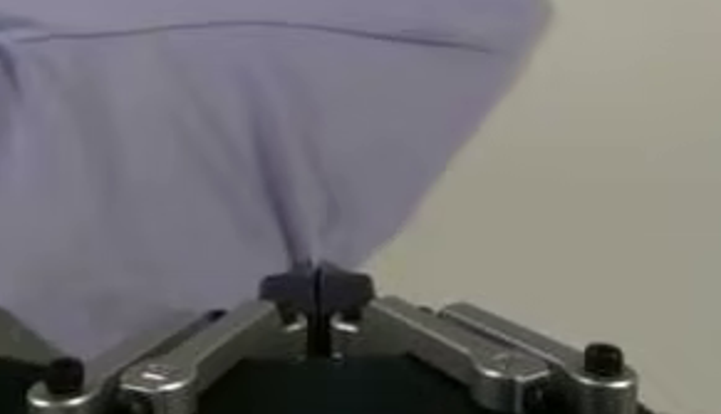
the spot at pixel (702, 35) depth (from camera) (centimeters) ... 33
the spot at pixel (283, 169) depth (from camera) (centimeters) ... 28
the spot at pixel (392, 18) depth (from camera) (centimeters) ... 34
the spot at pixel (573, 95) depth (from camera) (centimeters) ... 31
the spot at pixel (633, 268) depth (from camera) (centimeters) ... 26
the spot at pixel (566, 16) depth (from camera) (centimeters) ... 35
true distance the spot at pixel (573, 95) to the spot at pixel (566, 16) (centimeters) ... 5
